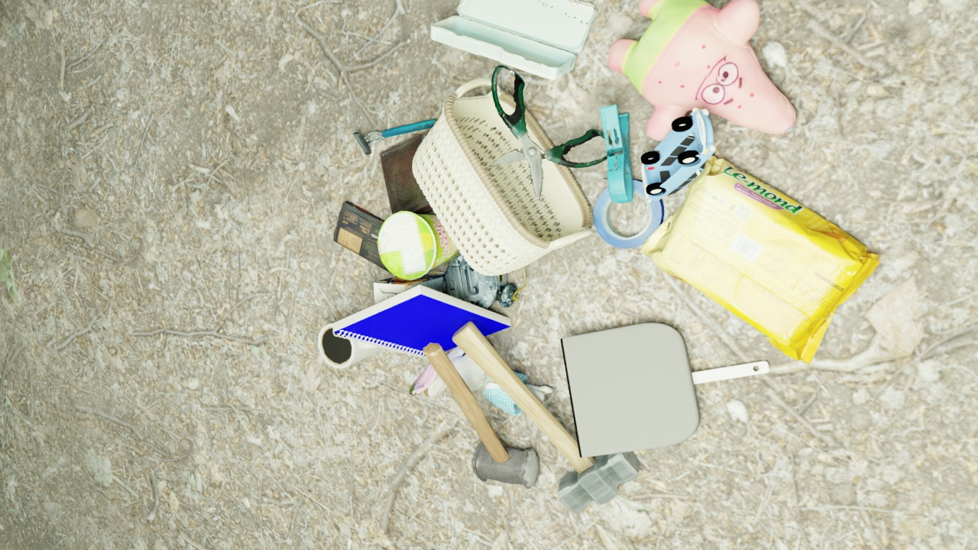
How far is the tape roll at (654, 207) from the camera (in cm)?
93.8
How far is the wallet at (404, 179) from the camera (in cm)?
107.4
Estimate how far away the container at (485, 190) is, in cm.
93.5
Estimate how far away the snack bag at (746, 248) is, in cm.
85.1
